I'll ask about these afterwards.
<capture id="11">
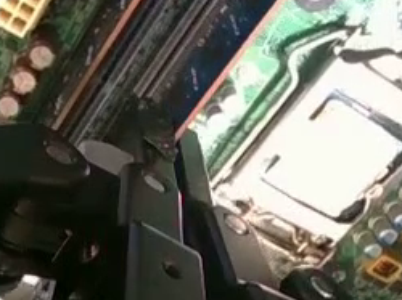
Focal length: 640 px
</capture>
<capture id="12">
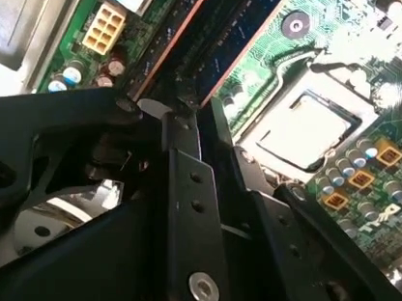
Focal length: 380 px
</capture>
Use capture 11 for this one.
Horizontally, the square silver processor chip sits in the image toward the right.
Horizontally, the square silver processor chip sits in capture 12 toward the right.
